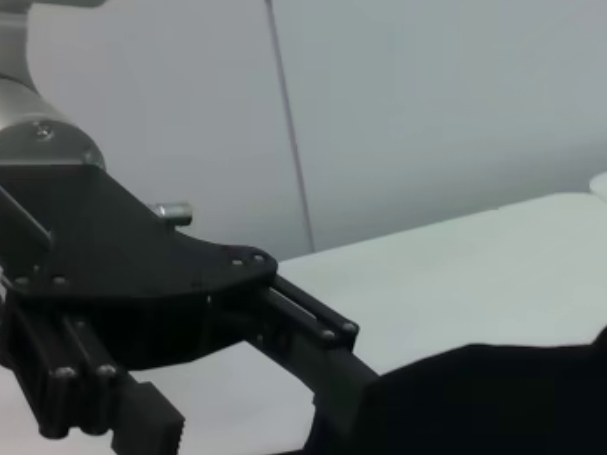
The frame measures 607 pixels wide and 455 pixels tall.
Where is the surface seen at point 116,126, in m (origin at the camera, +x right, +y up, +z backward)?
(-0.138, 0.075, -0.800)

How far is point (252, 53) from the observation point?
0.793 metres

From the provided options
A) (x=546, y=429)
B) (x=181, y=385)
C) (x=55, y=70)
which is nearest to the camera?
(x=546, y=429)

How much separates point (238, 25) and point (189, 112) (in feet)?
0.250

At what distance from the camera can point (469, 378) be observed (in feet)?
1.861

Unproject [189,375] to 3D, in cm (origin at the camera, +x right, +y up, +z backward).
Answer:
(-6.7, -8.8, -64.5)

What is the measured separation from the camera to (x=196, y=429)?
588 millimetres

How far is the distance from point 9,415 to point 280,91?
30.9 centimetres

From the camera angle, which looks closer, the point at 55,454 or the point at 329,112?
the point at 55,454

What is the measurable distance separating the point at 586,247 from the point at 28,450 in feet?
1.229

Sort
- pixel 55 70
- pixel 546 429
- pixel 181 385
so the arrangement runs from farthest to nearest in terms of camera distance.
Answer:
1. pixel 55 70
2. pixel 181 385
3. pixel 546 429

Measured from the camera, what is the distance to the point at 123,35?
775 millimetres

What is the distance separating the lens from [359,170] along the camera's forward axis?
0.841 meters

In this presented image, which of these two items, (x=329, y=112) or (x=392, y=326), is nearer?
(x=392, y=326)

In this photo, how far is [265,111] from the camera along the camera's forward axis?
31.95 inches

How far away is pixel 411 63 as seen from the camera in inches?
32.01

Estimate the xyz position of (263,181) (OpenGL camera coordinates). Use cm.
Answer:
(-3.1, 3.6, -83.2)

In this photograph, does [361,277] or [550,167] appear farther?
[550,167]

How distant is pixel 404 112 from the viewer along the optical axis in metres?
0.828

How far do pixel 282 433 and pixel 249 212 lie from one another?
300 millimetres

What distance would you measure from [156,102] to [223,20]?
7.9cm

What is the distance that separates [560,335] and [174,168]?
0.342m

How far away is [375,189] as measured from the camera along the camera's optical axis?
2.787ft
